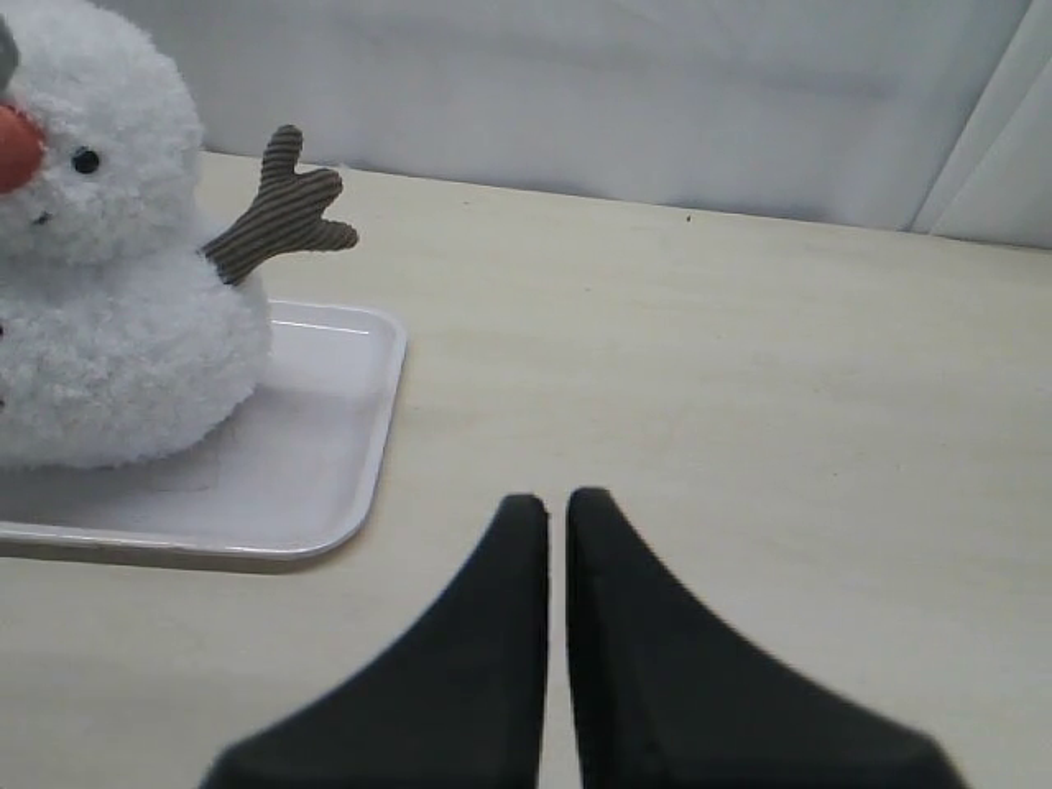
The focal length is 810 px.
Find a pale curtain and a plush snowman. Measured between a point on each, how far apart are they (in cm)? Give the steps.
Pale curtain: at (658, 99), depth ≈ 65.9 cm
Plush snowman: at (107, 313), depth ≈ 31.2 cm
Difference in the image plane ≈ 33.1 cm
Depth difference = 65.9 − 31.2 = 34.7 cm
Total distance = √(difference in the image plane² + depth difference²) = √(33.1² + 34.7²) = 48.0 cm
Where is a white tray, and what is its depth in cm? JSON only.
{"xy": [321, 484], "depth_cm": 38.4}
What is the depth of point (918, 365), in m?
0.546
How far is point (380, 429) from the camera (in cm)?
40.8
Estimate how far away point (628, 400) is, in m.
0.471
